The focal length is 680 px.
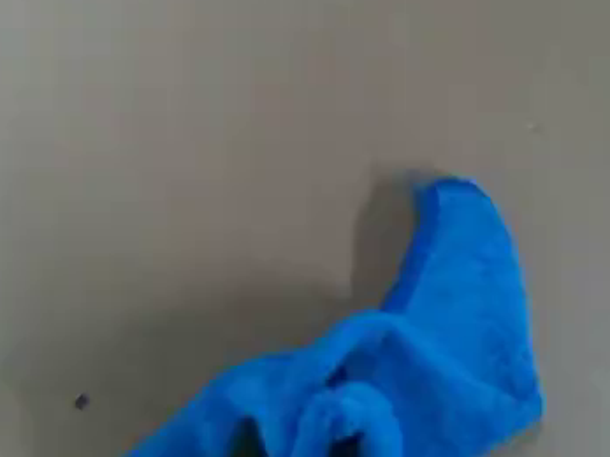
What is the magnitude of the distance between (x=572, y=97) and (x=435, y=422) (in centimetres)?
9.3

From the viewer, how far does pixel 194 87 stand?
0.17 meters

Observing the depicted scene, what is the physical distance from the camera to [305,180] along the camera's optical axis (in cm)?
17.6

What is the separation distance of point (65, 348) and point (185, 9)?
9.0cm

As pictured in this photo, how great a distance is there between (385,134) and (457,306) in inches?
1.88

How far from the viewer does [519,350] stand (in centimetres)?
17.0

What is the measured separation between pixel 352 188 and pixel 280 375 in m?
0.06

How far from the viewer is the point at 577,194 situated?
0.595 ft

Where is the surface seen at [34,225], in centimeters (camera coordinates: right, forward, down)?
(-6.6, 17.1, -0.1)

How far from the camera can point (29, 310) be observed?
0.17m

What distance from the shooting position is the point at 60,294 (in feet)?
0.56

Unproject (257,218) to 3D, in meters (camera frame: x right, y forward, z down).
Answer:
(-0.012, 0.175, -0.002)

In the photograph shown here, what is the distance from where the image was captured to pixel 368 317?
6.19 inches

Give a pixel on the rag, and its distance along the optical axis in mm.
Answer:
(438, 329), 167 mm

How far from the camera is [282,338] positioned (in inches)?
6.95
